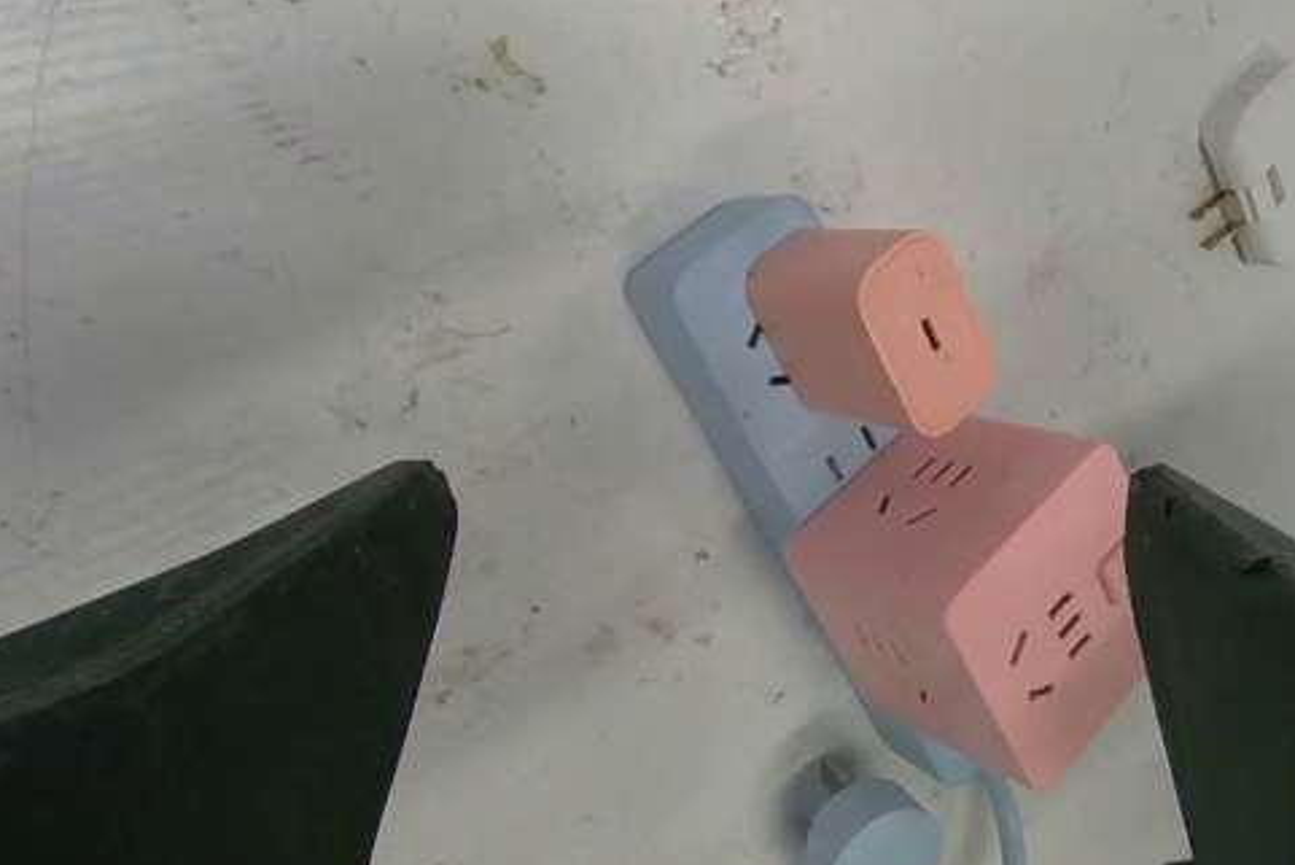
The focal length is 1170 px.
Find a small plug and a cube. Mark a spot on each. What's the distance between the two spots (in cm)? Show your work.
Small plug: pixel (865, 324), depth ≈ 23.7 cm
Cube: pixel (967, 594), depth ≈ 23.8 cm
Gap across the image ≈ 5.9 cm
Depth gap = 23.8 - 23.7 = 0.1 cm
Distance = √(gap across the image² + depth gap²) = √(5.9² + 0.1²) = 5.9 cm
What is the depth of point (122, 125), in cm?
21.5
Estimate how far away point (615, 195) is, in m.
0.276
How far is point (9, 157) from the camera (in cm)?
20.5
